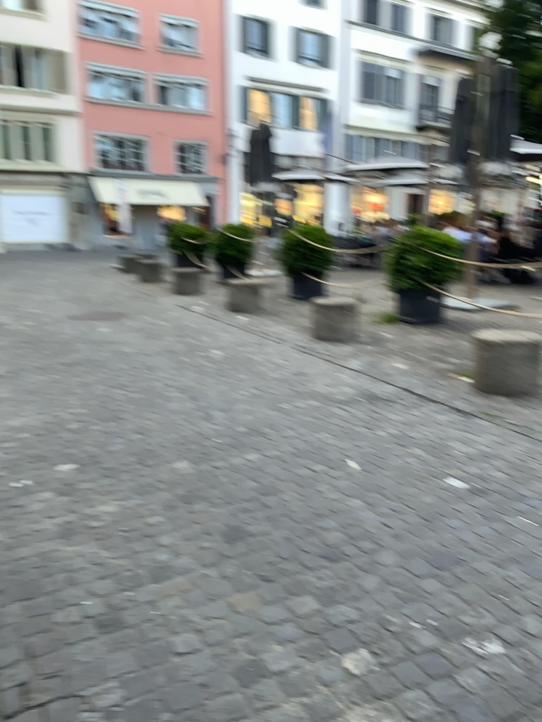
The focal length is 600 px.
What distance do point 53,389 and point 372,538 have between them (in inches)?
119

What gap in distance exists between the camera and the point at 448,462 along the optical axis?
3262mm

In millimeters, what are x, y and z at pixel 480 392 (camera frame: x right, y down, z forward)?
(1642, 305, 4719)

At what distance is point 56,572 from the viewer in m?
2.26

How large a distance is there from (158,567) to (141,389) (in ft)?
8.02

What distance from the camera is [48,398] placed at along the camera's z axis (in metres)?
4.40

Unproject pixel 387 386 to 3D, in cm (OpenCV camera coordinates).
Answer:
(93, 27, 483)

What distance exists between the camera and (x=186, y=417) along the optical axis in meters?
3.96

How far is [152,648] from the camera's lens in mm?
1847

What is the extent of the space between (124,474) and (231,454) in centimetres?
59

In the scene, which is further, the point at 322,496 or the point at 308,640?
the point at 322,496

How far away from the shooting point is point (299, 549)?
2375 mm

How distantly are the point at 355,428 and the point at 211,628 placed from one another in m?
2.01

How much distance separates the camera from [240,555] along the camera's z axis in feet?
7.68

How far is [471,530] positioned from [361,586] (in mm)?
658

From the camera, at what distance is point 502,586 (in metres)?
2.13

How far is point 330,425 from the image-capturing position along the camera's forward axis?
381 cm

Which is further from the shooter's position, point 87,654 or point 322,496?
point 322,496

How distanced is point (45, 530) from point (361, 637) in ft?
4.68

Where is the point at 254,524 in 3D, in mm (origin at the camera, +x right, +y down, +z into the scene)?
(-67, 733, 2578)
